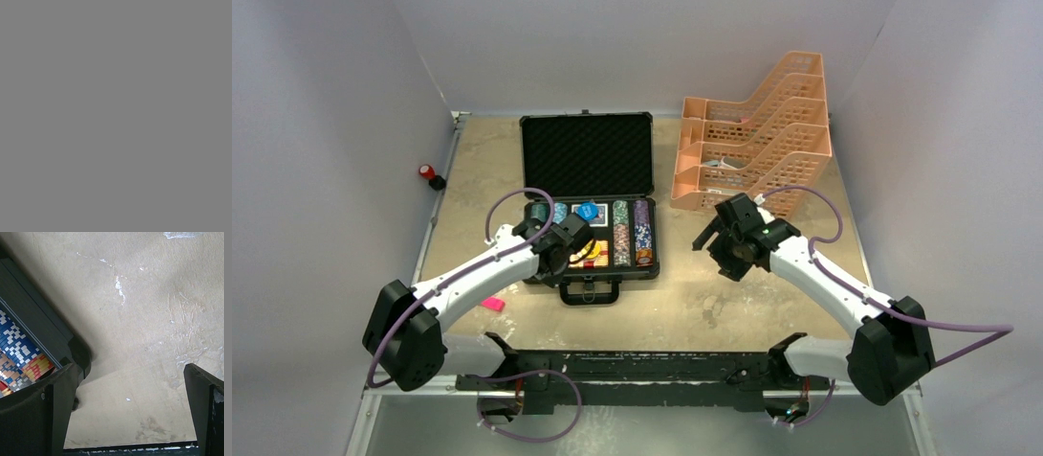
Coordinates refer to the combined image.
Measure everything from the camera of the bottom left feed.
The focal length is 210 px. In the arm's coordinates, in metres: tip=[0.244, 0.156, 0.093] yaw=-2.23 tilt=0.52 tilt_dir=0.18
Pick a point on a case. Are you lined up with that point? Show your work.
Case: at (29, 318)
Where the gripper would land: (164, 320)
Error right in the picture ≈ -0.133 m
Error up in the picture ≈ -0.001 m
Picture right, in the arm's axes = (cos(yaw), sin(yaw)) = (cos(-2.23), sin(-2.23)) = (-0.612, -0.790)
Picture up, in the arm's axes = (-sin(yaw), cos(yaw)) = (0.790, -0.612)
Move = error right × picture right + error up × picture up = -0.133 × (-0.612, -0.790) + (-0.001) × (0.790, -0.612) = (0.081, 0.106) m
Goal = tip + move = (0.244, 0.156) + (0.081, 0.106) = (0.325, 0.262) m
Distance to move = √(0.081² + 0.106²) = 0.133 m
Lined up (within 0.02 m)? 0.133 ≥ 0.02, so no
